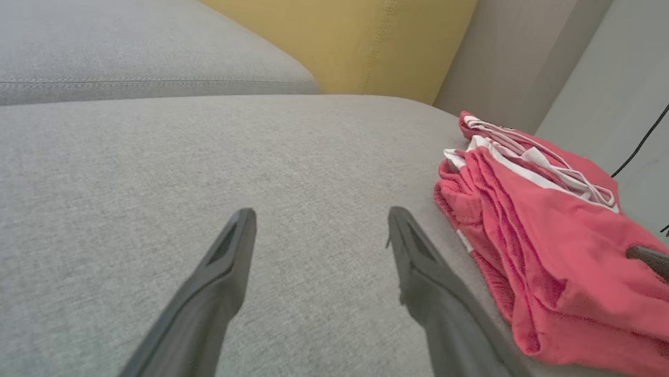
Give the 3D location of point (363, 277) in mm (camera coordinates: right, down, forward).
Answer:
(15, 46, 172)

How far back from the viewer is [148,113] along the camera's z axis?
0.269 metres

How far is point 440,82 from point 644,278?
2.318ft

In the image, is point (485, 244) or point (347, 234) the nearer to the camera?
point (347, 234)

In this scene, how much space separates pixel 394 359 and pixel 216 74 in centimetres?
49.4

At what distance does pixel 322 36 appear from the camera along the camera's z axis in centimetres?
71.7

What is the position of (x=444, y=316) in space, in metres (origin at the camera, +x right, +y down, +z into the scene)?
(0.024, 0.028, 0.075)

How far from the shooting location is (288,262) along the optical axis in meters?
0.165

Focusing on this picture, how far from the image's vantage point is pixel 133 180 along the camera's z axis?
0.601 ft

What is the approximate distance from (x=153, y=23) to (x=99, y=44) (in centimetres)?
13.6

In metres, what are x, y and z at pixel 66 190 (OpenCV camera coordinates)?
(-0.138, 0.001, 0.163)

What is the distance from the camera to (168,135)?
237 mm

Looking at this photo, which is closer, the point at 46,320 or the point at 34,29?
the point at 46,320

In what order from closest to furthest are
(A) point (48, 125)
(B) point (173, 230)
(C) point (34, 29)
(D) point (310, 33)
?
1. (B) point (173, 230)
2. (A) point (48, 125)
3. (C) point (34, 29)
4. (D) point (310, 33)

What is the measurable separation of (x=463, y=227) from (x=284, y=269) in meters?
0.136

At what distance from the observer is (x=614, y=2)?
2.564 ft

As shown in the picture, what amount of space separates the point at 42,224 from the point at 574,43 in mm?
981

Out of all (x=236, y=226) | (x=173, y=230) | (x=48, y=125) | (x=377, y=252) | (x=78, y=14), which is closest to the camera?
(x=236, y=226)

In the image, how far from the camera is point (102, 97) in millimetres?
408

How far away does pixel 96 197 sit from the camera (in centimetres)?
16.4

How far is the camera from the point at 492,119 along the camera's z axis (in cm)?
80.8

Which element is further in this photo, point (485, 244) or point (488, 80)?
point (488, 80)

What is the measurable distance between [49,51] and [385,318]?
509 millimetres
